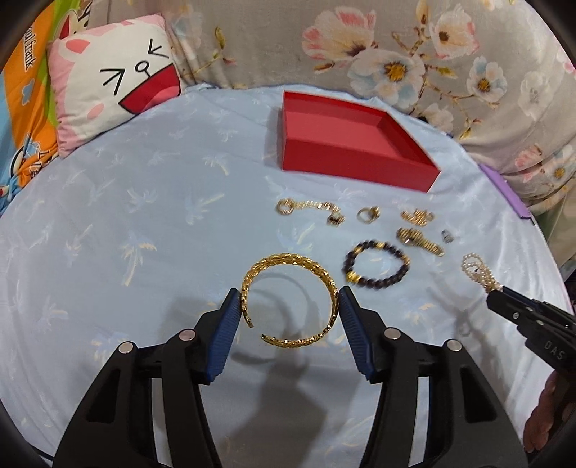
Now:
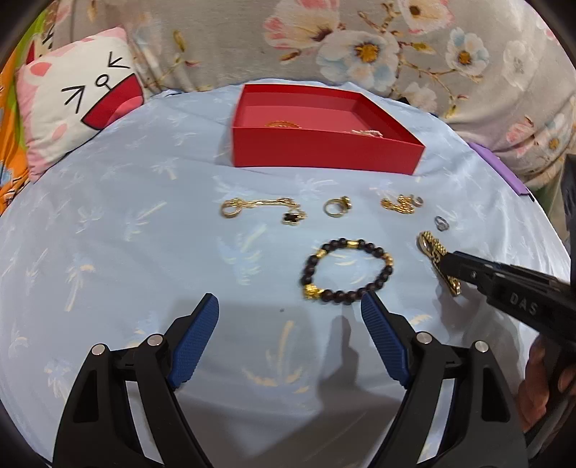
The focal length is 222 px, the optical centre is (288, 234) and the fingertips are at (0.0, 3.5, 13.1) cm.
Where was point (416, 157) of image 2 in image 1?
[432, 178]
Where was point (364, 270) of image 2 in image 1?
[388, 266]
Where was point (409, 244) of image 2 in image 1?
[422, 250]
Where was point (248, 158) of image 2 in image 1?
[295, 164]
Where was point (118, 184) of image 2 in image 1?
[169, 171]
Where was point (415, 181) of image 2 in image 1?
[429, 198]
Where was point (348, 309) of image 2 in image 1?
[377, 294]
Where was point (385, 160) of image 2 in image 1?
[405, 178]
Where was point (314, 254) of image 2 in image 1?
[352, 251]
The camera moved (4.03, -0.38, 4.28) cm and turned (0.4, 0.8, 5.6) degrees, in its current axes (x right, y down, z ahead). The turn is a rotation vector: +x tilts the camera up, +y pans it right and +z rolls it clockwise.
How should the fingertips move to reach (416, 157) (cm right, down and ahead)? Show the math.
In image 1: (432, 178)
Lens distortion: too large to triangulate
Depth ≈ 24.5 cm
Right of the camera ≈ 16.9 cm
Down from the camera ≈ -10.1 cm
Offset = (right, down, depth) − fingertips = (16.9, -10.1, 24.5) − (0.0, 3.5, 13.1) = (16.9, -13.6, 11.4) cm
Between the fingers? no
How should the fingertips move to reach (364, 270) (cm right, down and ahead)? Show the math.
In image 1: (388, 266)
Lens distortion: too large to triangulate
Depth ≈ 15.7 cm
Right of the camera ≈ 5.7 cm
Down from the camera ≈ 2.7 cm
Offset = (right, down, depth) − fingertips = (5.7, 2.7, 15.7) − (0.0, 3.5, 13.1) = (5.7, -0.8, 2.6) cm
Between the fingers? no
